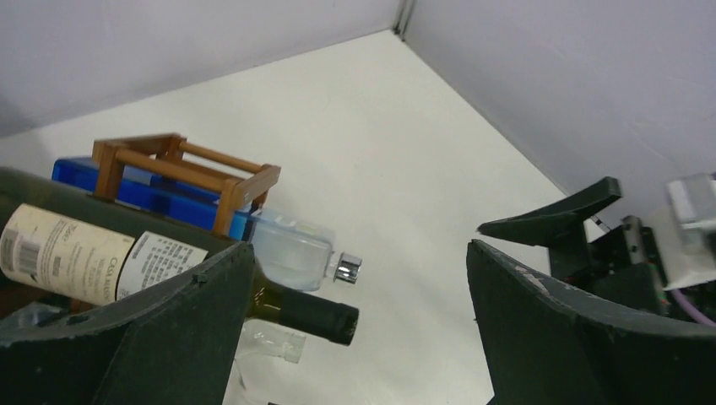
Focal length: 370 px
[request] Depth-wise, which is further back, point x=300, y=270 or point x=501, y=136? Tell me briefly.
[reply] I'd go with point x=501, y=136.
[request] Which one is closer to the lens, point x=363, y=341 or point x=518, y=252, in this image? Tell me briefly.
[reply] The closer one is point x=363, y=341.
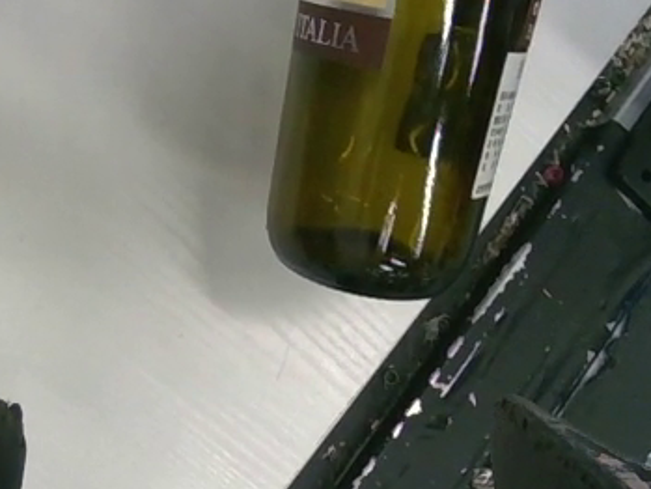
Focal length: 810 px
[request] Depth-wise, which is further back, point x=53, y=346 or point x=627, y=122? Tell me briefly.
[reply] I'd go with point x=627, y=122.
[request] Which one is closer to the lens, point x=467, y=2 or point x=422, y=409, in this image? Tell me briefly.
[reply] The closer one is point x=467, y=2.
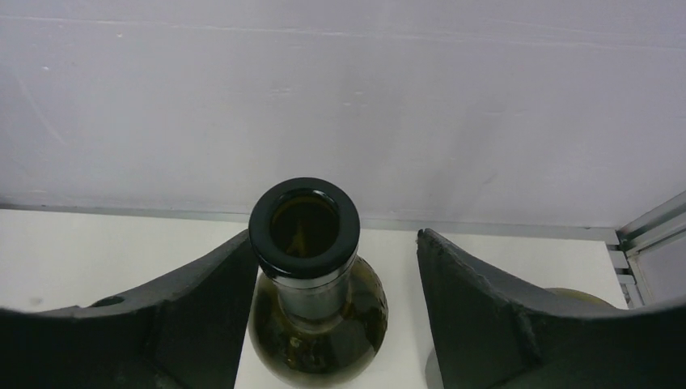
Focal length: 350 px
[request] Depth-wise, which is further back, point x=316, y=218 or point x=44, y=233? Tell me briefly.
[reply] I'd go with point x=44, y=233.
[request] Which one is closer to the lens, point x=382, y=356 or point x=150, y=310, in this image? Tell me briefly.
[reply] The closer one is point x=150, y=310.
